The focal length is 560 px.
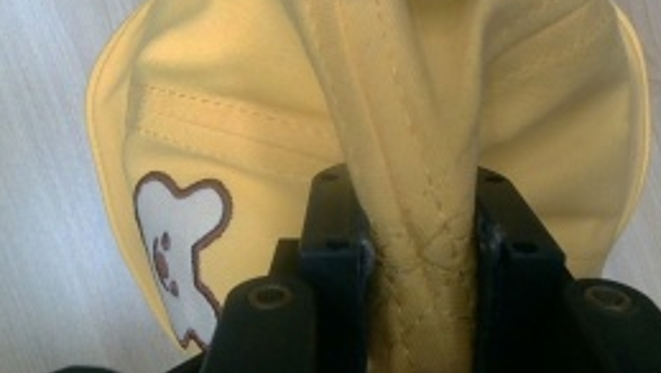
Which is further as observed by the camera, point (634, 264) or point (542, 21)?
point (634, 264)

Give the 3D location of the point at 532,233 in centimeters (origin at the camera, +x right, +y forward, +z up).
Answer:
(3.0, 8.1, -0.7)

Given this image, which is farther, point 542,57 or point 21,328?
point 21,328

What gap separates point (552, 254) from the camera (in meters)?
0.07

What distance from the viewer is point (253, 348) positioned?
0.206 ft

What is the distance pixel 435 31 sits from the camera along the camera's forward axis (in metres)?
0.10

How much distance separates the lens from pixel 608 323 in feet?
0.21

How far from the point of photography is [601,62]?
0.461ft

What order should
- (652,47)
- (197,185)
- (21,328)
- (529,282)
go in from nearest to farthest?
(529,282)
(197,185)
(21,328)
(652,47)

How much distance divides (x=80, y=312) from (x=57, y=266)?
26 millimetres

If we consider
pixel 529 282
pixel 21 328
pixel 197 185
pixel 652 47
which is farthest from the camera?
pixel 652 47

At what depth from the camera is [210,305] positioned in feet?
0.40

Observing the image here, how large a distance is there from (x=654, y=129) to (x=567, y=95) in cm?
21.4

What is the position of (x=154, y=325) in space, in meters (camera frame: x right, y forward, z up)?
(-0.090, 0.287, -0.071)

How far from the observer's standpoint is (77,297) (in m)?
0.28

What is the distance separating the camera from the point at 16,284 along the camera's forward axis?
27.9cm

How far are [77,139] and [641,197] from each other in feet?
1.01

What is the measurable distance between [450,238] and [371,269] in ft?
0.04

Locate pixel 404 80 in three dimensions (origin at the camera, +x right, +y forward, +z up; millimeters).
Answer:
(11, 84, 16)

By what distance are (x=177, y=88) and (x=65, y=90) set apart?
0.17 m

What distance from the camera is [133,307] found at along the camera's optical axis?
286 millimetres

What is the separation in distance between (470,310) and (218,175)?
6.3 cm
